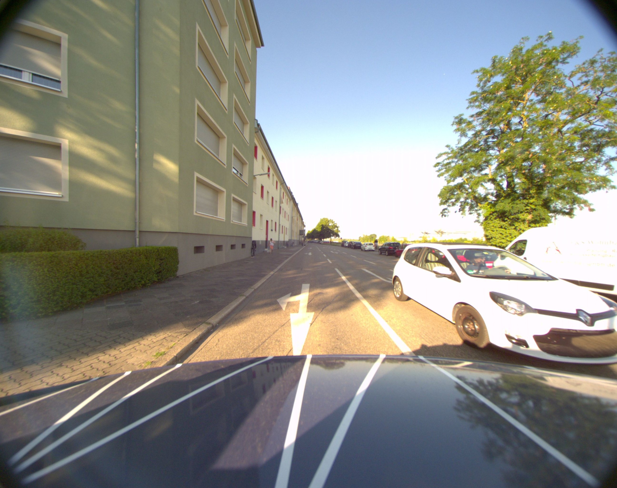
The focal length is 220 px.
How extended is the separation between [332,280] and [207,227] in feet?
20.0

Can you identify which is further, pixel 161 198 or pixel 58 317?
pixel 161 198

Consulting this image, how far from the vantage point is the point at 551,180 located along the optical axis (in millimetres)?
14154

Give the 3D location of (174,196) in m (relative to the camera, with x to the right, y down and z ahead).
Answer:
(-4.79, -1.75, 7.66)

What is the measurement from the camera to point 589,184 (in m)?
14.4

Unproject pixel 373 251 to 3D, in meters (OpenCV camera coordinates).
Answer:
(10.48, 0.85, 35.38)

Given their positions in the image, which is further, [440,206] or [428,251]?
[440,206]

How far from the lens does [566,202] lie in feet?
46.0

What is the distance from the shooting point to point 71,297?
4.07 m

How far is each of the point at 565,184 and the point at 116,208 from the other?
22.6 meters

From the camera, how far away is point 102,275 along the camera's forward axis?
4716 mm

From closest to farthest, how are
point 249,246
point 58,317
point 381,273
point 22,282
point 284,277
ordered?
point 22,282 → point 58,317 → point 284,277 → point 381,273 → point 249,246

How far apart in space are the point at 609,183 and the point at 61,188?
26.7m

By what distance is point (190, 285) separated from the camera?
24.0ft

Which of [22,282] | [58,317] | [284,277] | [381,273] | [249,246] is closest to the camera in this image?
[22,282]

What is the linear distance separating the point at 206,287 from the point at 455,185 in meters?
21.0

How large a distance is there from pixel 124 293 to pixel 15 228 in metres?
3.44

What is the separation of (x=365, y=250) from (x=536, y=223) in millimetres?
21878

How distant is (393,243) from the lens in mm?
25494

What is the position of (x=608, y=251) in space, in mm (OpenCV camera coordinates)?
(8628, 148, 6252)

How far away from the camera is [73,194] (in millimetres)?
6137

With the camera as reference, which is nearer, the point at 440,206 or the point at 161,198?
the point at 161,198

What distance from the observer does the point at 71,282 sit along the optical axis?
4.05 metres
